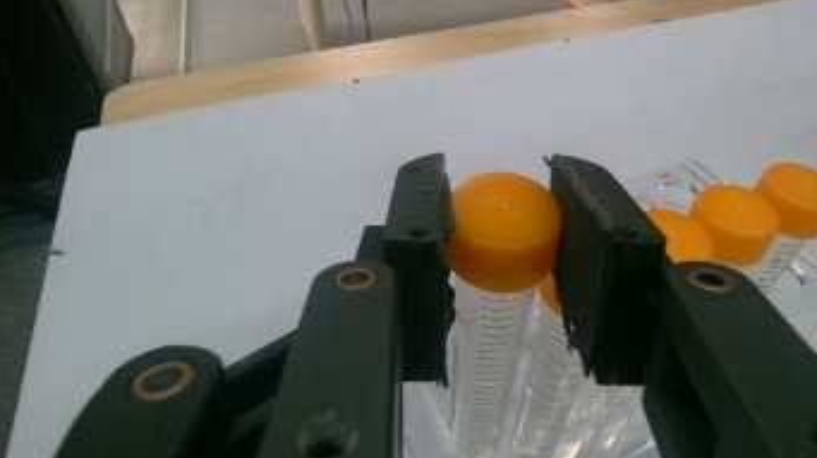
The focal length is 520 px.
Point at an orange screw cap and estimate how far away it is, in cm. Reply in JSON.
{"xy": [736, 214], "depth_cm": 13.3}
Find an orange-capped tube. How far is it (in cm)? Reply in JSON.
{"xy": [686, 238], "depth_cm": 12.6}
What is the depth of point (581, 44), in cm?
47.5
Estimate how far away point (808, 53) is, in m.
0.468
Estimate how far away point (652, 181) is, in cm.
22.3
